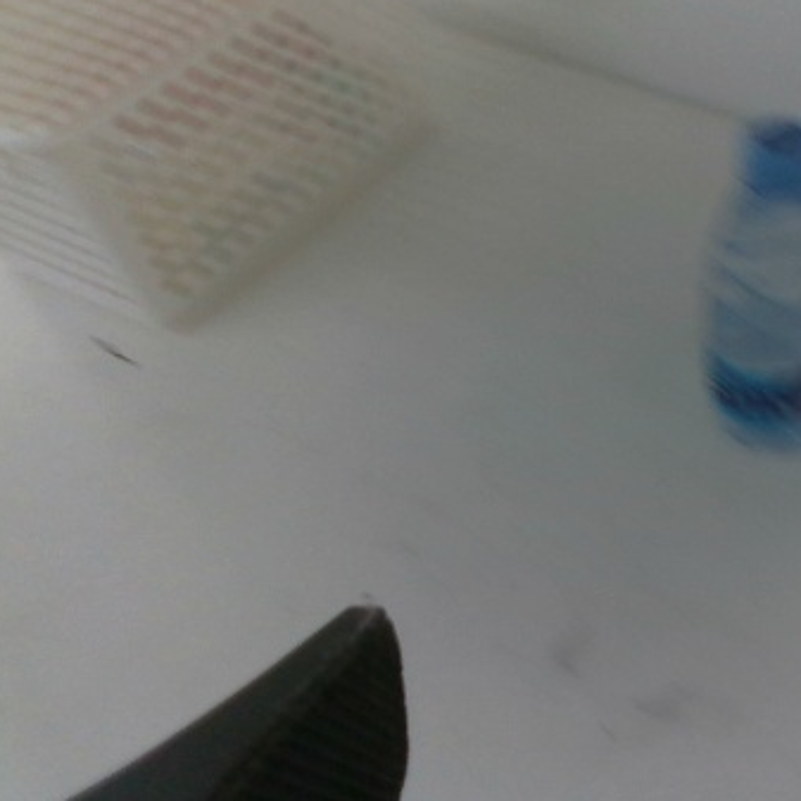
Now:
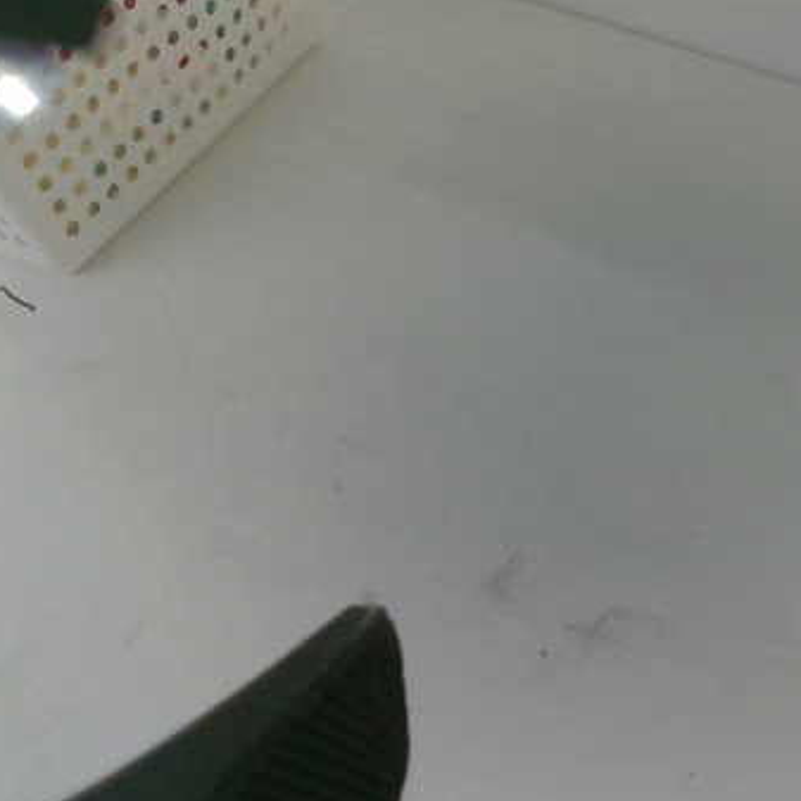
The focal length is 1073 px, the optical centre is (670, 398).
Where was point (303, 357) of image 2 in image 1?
[385, 419]
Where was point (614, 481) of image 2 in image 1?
[688, 558]
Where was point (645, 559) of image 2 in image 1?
[717, 641]
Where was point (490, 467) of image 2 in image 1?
[563, 537]
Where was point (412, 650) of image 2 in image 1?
[473, 721]
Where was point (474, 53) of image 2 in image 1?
[570, 133]
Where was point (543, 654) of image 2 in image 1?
[606, 734]
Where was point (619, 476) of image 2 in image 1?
[693, 553]
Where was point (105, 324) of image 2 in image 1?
[199, 379]
